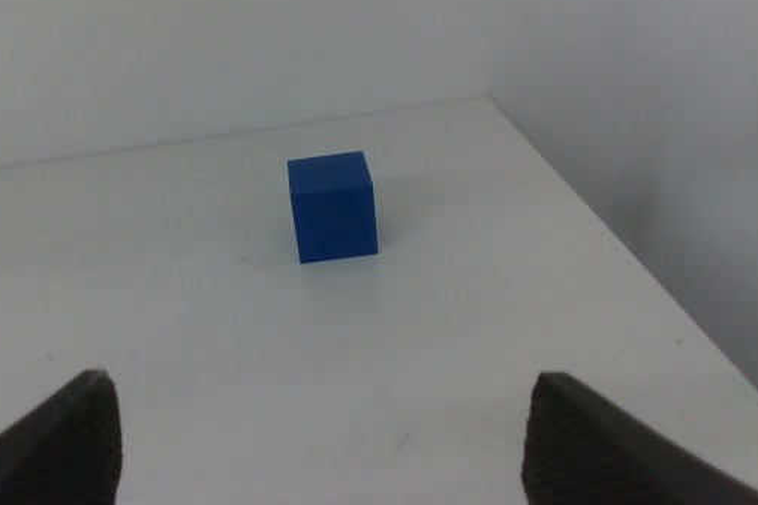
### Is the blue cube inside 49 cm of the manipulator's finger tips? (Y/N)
Y

